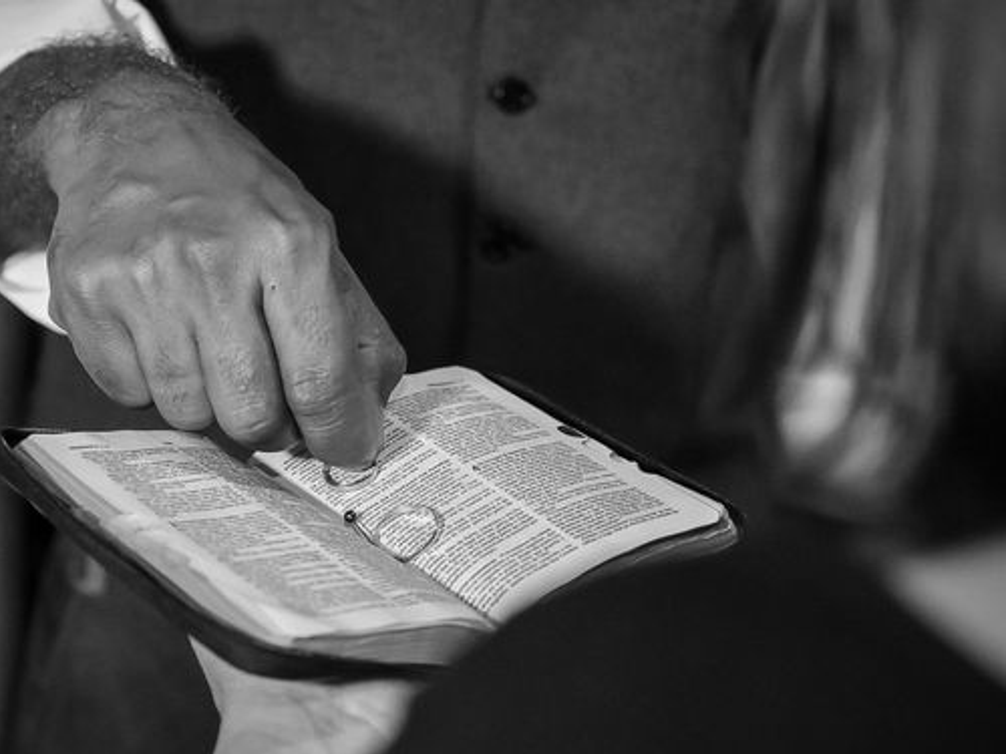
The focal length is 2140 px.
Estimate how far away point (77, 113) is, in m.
0.63
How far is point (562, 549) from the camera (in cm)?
56.1
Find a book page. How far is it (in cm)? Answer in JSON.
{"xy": [497, 493], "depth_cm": 58.6}
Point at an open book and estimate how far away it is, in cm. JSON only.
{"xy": [365, 531], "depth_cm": 58.3}
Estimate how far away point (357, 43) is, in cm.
79.3
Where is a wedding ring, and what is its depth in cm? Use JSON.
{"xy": [403, 529], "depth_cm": 58.0}
